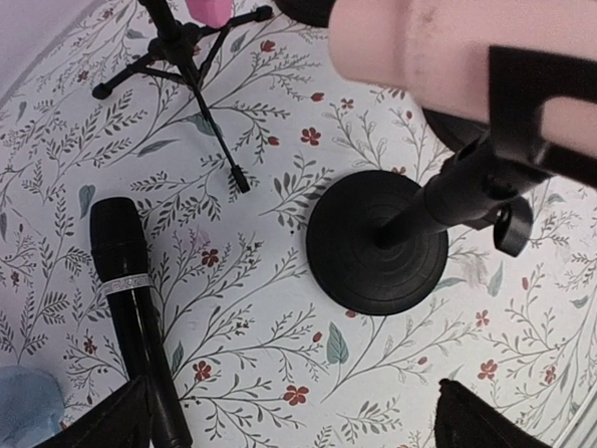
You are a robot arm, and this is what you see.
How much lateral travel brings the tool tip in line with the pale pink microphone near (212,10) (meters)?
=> Left: 0.039 m.
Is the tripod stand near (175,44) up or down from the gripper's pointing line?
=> Up.
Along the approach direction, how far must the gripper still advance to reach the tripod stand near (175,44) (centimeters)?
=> 18.4 cm.
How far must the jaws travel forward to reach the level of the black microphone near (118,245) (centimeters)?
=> 13.8 cm.
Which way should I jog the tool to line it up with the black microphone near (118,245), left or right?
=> Left.
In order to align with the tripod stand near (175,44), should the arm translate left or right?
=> Left.
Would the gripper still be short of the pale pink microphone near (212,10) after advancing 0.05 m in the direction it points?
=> Yes.
